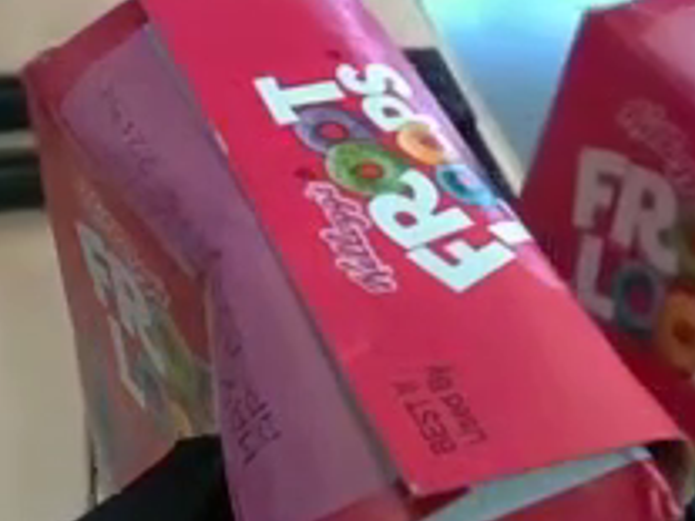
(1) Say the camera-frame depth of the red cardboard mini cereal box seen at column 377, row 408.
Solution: 77 millimeters
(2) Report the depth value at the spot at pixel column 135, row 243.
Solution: 102 millimeters
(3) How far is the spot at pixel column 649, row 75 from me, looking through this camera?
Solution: 136 millimeters
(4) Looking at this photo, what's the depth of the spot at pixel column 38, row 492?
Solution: 381 millimeters
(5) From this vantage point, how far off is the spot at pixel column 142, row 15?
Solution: 106 millimeters
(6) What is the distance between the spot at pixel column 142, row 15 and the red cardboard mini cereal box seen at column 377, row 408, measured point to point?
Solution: 50 millimeters
